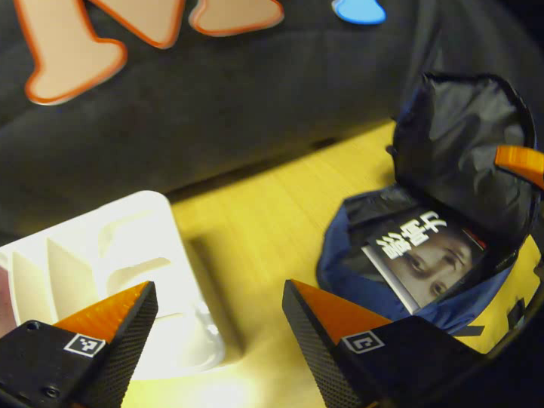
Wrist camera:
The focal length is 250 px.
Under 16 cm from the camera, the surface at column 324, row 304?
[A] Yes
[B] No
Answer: A
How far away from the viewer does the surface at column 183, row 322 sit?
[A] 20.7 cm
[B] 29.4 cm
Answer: A
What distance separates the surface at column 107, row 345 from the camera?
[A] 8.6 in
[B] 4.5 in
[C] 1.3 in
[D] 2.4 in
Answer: D
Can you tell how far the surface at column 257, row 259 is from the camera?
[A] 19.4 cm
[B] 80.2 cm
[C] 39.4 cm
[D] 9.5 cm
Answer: C
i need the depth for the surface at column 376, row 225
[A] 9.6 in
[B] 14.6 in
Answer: B
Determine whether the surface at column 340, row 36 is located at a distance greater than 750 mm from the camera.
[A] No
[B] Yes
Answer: A
